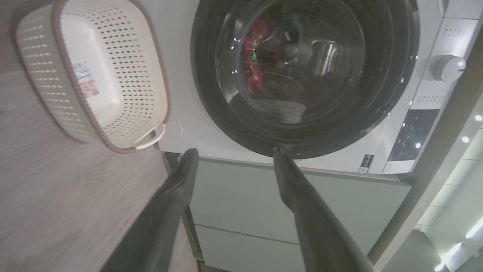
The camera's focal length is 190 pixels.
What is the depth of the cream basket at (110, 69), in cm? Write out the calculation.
Real size ≈ 27.1 cm
Opposite edges: (41, 97), (159, 51)
Size in pixels = √((159 - 41)² + (97 - 51)²) = 127 px
Depth = focal length × real size / size in pixels = 190 × 27.1 / 127 = 40.5 cm
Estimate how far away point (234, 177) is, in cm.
72.4
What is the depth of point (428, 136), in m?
0.495
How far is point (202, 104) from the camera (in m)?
0.576
